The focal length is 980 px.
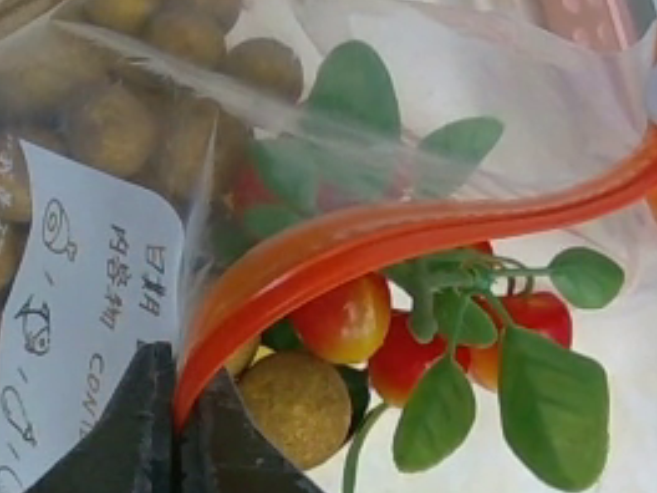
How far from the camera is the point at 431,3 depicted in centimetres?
38.6

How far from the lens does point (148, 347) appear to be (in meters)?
0.14

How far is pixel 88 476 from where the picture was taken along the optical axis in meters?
0.09

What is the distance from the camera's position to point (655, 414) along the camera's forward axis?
445 mm

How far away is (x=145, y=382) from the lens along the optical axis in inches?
4.98

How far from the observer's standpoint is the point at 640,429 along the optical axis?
0.44 metres

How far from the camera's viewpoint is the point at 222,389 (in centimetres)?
12.3
